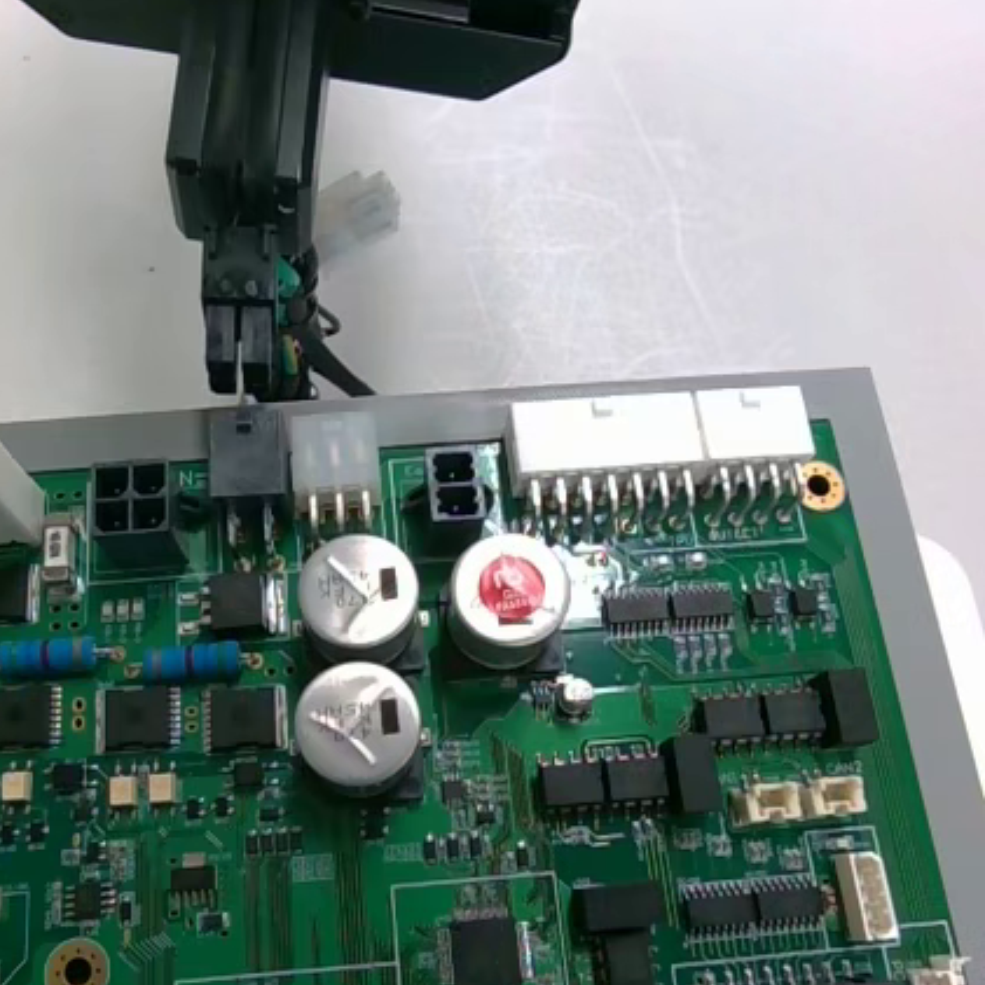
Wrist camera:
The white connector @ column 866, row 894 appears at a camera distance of 135 millimetres.
